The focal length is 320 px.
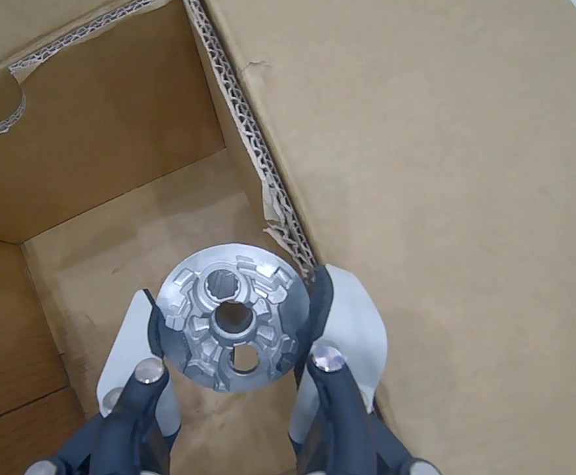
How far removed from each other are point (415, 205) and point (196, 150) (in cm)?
21.0

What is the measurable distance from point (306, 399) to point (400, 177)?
8.5cm

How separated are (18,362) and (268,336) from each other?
251 millimetres

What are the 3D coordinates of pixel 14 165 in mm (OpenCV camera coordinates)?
(-185, -50, 196)

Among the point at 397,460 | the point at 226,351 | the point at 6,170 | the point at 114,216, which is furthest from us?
the point at 114,216

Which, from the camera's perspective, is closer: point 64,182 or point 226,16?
point 226,16

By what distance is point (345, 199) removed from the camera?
0.12 m

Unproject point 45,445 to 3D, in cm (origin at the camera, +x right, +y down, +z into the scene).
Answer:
(-19.4, 16.7, 21.3)

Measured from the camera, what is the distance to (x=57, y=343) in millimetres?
261

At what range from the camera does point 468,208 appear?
0.399 feet

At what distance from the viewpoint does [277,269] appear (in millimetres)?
110

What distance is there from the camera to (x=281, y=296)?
109 millimetres

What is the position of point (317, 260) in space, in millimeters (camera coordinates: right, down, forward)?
(11, 10, 124)

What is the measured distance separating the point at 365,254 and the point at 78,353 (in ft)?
0.91

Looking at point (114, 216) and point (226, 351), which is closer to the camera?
point (226, 351)

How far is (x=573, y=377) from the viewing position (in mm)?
116

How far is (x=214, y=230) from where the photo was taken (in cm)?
28.0

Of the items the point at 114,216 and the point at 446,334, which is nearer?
the point at 446,334

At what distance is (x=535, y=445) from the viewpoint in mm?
114

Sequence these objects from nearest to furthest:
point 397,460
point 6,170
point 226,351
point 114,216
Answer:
point 397,460 → point 226,351 → point 6,170 → point 114,216

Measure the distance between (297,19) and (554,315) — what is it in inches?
5.77

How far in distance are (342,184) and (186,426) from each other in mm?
254

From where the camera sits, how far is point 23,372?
22.4 cm
